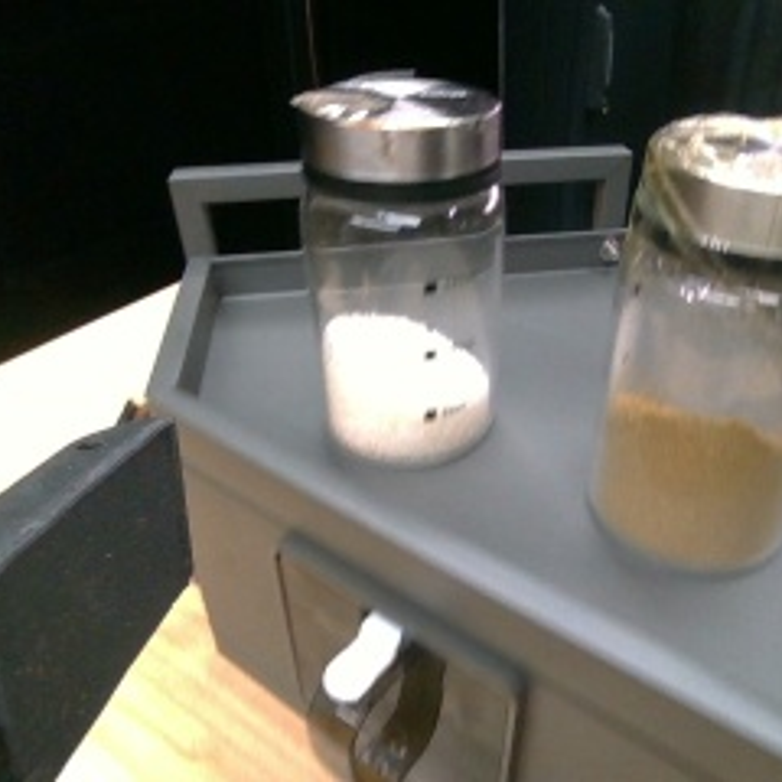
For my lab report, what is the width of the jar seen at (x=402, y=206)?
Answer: 51 millimetres
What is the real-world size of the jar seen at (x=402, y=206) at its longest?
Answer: 106 millimetres
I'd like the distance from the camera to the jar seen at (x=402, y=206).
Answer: 168 millimetres
